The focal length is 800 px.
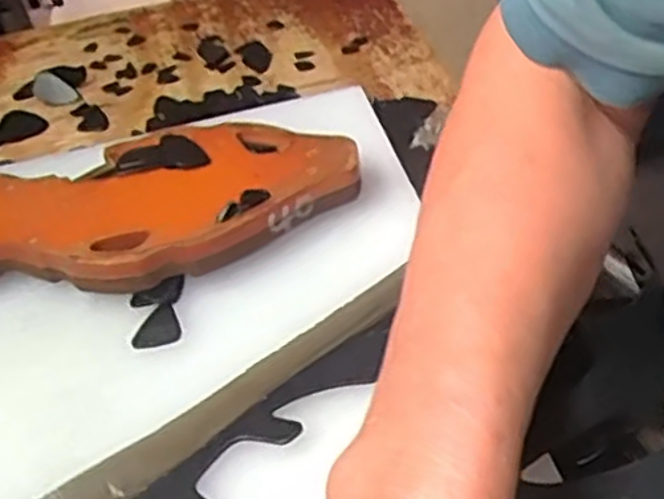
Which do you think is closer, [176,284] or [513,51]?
[513,51]

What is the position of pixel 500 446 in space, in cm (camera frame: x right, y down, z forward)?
(5.1, 6.0, 24.3)

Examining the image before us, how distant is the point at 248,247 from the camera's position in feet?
1.38

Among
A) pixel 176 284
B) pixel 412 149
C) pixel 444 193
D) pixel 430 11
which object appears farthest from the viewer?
pixel 430 11

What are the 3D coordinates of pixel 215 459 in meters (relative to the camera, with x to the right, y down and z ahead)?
(-0.049, 0.088, 0.340)

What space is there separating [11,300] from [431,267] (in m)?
0.25

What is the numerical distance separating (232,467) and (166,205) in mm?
156

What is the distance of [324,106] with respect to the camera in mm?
533

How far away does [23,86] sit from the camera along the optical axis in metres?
0.66

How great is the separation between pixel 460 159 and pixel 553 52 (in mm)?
58

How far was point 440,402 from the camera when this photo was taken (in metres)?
0.25

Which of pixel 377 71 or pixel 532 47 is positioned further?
pixel 377 71

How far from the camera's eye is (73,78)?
638 mm

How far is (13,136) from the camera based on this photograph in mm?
604

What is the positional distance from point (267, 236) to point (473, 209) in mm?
154

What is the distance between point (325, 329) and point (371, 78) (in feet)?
0.90

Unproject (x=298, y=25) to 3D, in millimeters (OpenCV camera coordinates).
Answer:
(-28, -187, 671)

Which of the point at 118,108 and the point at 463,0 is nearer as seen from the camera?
the point at 118,108

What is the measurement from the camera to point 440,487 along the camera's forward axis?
0.23 metres

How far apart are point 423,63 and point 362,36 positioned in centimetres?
6.1

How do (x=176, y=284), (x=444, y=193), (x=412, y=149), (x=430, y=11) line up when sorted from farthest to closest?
1. (x=430, y=11)
2. (x=412, y=149)
3. (x=176, y=284)
4. (x=444, y=193)

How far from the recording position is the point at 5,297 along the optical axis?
0.43 m

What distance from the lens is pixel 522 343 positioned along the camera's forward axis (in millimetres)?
267
